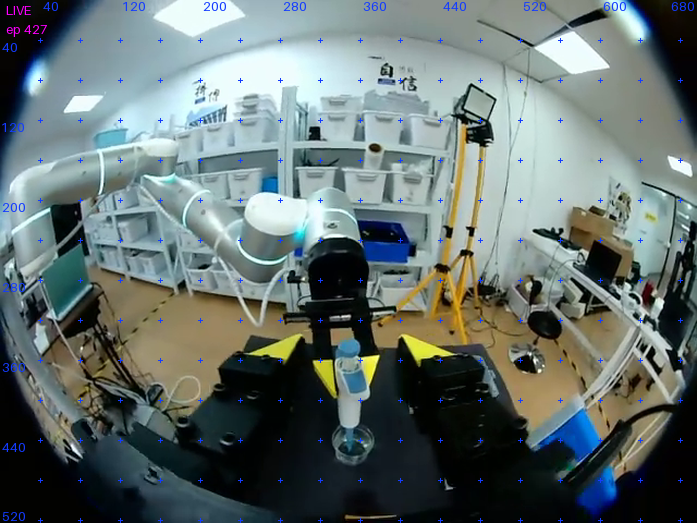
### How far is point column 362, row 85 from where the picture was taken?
The depth is 1.7 m.

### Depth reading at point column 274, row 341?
I'd estimate 0.6 m.

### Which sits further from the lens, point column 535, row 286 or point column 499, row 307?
Point column 499, row 307 sits farther back.

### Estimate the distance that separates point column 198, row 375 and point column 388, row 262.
About 1.6 m, straight-line.

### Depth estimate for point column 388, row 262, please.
Looks like 1.7 m.

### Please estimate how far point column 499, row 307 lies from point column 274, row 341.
It's about 2.3 m.

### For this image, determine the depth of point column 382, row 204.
Approximately 1.6 m.

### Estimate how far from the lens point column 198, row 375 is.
That's 1.1 m.

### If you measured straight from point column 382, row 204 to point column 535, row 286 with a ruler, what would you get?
Around 1.3 m.

